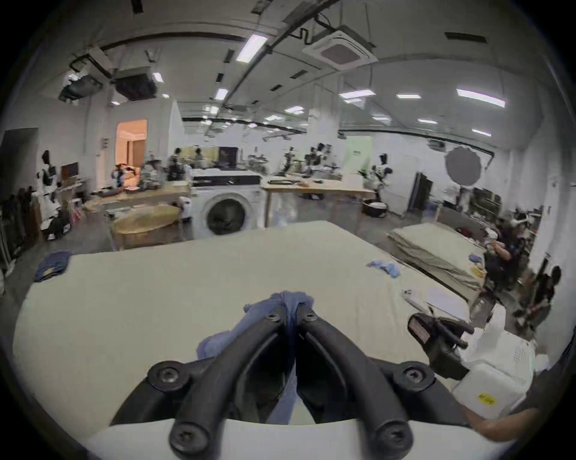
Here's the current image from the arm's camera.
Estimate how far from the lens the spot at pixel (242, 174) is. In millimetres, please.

1328 mm

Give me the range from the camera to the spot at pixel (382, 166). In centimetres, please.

340.4 cm

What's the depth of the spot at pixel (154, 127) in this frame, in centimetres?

363.5 cm

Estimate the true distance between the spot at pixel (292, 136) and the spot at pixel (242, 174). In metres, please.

7.542 m

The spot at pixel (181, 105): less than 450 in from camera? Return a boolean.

True

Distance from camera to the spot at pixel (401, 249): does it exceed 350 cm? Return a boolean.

False

